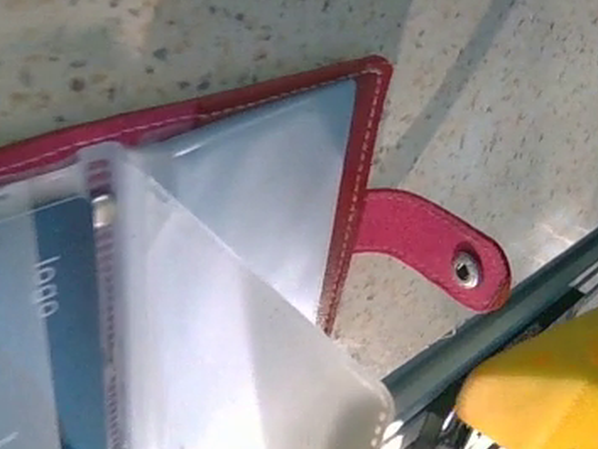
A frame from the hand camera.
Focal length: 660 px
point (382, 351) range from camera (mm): 262
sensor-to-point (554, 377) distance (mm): 132
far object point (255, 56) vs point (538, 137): point (538, 137)
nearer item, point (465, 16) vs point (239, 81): point (239, 81)
